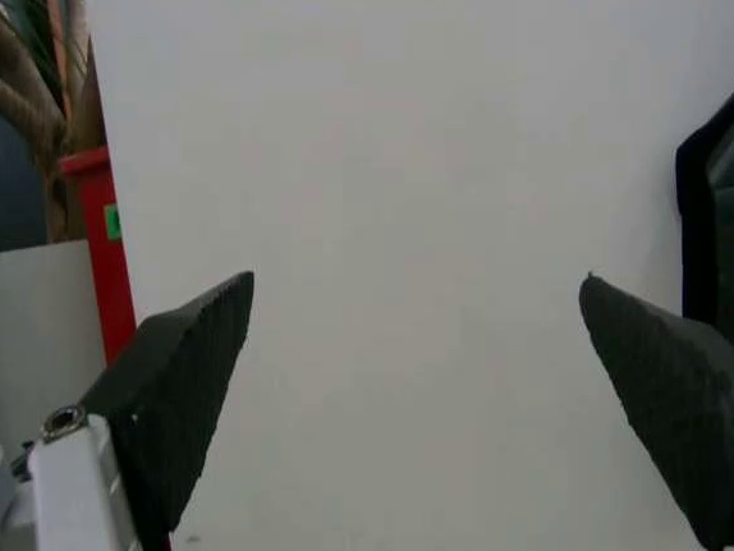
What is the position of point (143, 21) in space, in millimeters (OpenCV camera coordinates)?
(-245, -210, 467)

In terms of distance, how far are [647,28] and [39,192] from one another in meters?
1.145

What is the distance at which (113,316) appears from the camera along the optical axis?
2.086 feet

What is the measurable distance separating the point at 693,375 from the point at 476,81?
38.8 cm

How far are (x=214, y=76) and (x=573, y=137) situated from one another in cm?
38.6

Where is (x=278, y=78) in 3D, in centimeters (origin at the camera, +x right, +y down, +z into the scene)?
(-9.5, -15.9, 45.4)

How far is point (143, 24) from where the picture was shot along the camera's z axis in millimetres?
467

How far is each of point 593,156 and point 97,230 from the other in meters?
0.681

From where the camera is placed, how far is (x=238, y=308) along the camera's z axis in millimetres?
118

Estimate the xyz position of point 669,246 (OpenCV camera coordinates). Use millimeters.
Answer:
(313, -23, 414)

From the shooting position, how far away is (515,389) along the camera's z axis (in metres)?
0.448

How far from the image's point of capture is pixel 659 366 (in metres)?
0.089

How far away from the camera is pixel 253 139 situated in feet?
1.521

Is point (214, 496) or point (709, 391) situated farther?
point (214, 496)

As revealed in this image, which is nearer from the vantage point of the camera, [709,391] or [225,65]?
[709,391]

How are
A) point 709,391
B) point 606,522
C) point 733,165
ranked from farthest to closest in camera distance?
1. point 606,522
2. point 733,165
3. point 709,391

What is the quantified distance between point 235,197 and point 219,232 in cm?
3.6

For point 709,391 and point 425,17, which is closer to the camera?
point 709,391

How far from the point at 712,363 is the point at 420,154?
37.9 centimetres

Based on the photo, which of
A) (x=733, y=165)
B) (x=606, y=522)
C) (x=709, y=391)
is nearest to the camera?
(x=709, y=391)

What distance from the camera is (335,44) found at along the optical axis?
0.443 meters

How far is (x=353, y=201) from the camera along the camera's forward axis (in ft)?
1.491

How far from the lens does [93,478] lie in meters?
0.063
